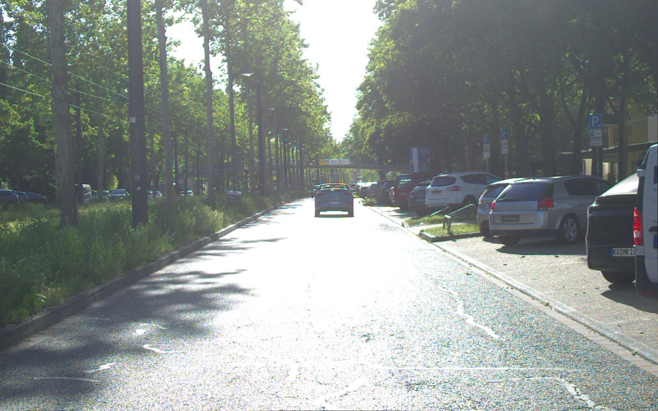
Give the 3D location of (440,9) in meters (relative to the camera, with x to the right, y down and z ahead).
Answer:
(5.09, -8.54, 52.70)

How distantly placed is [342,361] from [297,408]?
2.11 m

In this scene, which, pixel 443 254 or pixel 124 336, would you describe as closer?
pixel 124 336

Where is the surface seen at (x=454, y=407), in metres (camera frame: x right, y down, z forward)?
(0.87, 1.39, 7.97)

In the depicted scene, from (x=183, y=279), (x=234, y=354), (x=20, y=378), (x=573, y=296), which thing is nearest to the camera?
(x=20, y=378)

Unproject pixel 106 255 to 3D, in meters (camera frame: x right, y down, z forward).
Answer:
(-3.04, 0.74, 16.19)

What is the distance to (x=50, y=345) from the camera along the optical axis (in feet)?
36.3

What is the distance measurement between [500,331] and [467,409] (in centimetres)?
433

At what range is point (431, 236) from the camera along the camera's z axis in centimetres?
3187

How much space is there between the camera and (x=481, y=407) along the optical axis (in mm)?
7926

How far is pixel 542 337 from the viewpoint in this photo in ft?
38.1

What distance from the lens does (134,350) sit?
10.7 metres

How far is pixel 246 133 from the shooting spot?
54386 mm

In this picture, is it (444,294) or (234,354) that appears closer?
(234,354)

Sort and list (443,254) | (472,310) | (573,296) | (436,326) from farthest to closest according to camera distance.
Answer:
(443,254) → (573,296) → (472,310) → (436,326)

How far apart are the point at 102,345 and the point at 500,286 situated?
7781 mm

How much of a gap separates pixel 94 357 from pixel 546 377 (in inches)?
153

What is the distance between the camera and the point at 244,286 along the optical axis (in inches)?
673

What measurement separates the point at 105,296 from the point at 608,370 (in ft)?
23.4

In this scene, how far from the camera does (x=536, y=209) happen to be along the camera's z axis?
2459 centimetres

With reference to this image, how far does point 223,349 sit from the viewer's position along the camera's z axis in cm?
1068

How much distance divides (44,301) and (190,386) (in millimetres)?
3937

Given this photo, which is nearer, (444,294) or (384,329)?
(384,329)
